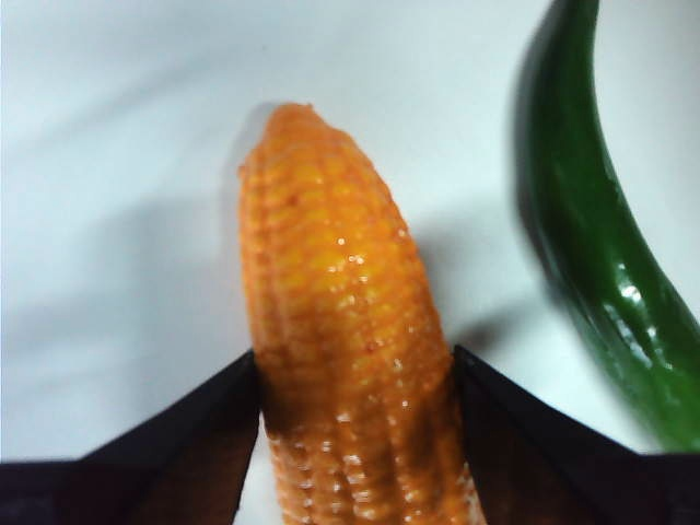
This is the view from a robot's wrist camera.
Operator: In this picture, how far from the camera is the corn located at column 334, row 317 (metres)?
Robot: 0.106 m or so.
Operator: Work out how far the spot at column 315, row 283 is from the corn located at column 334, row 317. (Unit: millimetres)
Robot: That's roughly 8 mm.
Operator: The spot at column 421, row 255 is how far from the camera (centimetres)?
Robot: 15.0 cm, roughly.
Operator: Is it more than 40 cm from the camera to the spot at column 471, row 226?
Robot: No
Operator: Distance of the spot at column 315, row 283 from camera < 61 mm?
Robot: No
